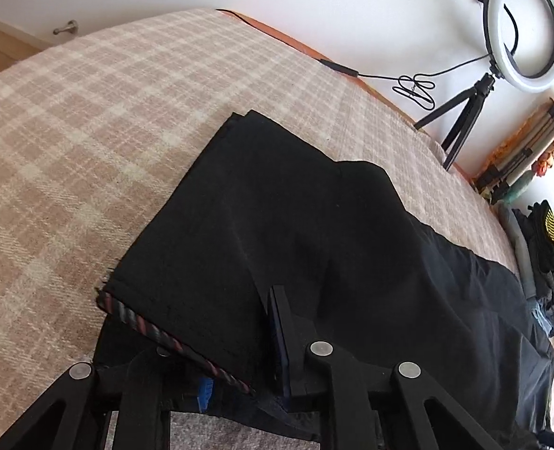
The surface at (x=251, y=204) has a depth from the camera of 0.17 m.
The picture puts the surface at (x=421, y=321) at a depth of 0.17 m.
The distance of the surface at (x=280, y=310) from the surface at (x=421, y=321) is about 0.12 m.
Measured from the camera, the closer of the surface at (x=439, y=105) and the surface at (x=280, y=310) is the surface at (x=280, y=310).
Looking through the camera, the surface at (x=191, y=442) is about 0.09 m away.
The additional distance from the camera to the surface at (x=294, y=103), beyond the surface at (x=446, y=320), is 0.11 m.
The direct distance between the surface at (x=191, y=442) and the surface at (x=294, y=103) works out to 0.29 m.
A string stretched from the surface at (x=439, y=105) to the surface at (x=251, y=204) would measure 0.53 m.
